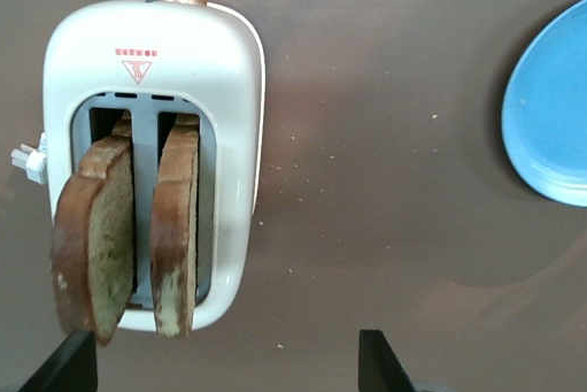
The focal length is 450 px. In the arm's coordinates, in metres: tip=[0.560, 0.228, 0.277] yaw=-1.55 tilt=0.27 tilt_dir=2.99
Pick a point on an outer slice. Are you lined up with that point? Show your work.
Outer slice: at (174, 239)
Where the gripper would land: (251, 194)
Gap right in the image ≈ -0.031 m
Gap up in the image ≈ 0.012 m, after correcting for the viewing angle (in raw pixels, the point is below the landing spot)
Image right, in the arm's axes = (cos(yaw), sin(yaw)) = (cos(-1.55), sin(-1.55)) = (0.021, -1.000)
Image up, in the arm's axes = (-sin(yaw), cos(yaw)) = (1.000, 0.021)
Move = gap right × image right + gap up × image up = -0.031 × (0.021, -1.000) + 0.012 × (1.000, 0.021) = (0.011, 0.031) m
New position = tip + move = (0.560, 0.228) + (0.011, 0.031) = (0.571, 0.259) m
Distance to move = √(0.011² + 0.031²) = 0.033 m
Lined up (within 0.02 m)? 0.033 ≥ 0.02, so no
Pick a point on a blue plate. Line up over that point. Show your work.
Blue plate: at (561, 113)
Where the gripper would land: (251, 194)
Gap right in the image ≈ 0.283 m
Gap up in the image ≈ 0.016 m
Image right, in the arm's axes = (cos(yaw), sin(yaw)) = (cos(-1.55), sin(-1.55)) = (0.021, -1.000)
Image up, in the arm's axes = (-sin(yaw), cos(yaw)) = (1.000, 0.021)
Move = gap right × image right + gap up × image up = 0.283 × (0.021, -1.000) + 0.016 × (1.000, 0.021) = (0.022, -0.283) m
New position = tip + move = (0.560, 0.228) + (0.022, -0.283) = (0.582, -0.055) m
Distance to move = √(0.022² + (-0.283)²) = 0.284 m
Lined up before the move (within 0.02 m)? 0.284 ≥ 0.02, so no
